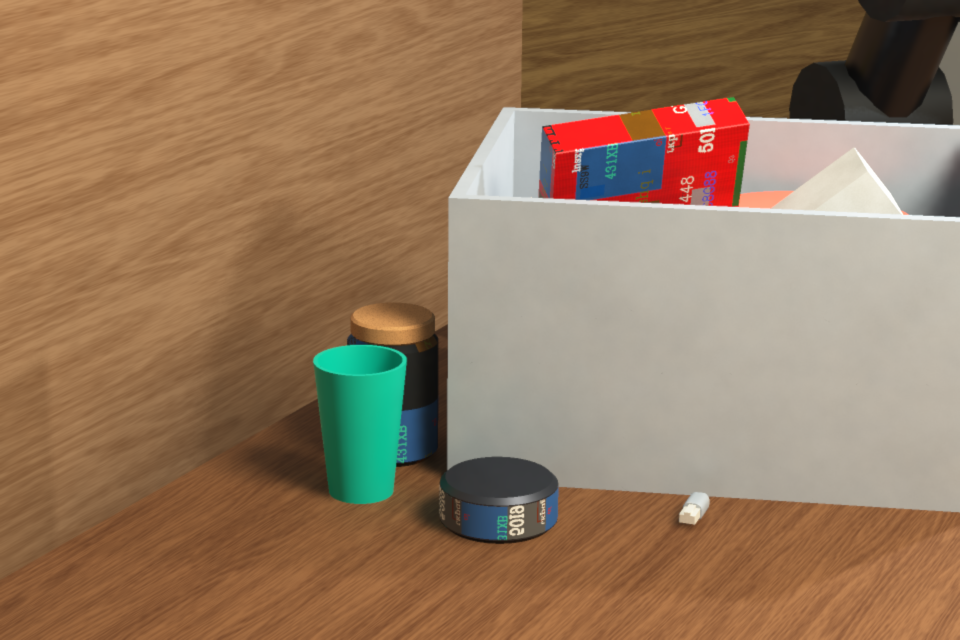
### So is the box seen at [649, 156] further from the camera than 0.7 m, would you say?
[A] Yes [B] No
[A] Yes

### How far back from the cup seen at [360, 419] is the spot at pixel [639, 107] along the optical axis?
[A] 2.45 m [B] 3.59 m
[B] 3.59 m

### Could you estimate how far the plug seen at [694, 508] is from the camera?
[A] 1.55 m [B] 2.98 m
[A] 1.55 m

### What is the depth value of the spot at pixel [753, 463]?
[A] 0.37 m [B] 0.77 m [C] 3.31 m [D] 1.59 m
[D] 1.59 m

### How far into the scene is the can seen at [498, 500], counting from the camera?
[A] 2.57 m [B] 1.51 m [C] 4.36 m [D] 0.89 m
[B] 1.51 m

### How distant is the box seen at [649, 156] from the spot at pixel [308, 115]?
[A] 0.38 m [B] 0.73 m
[B] 0.73 m

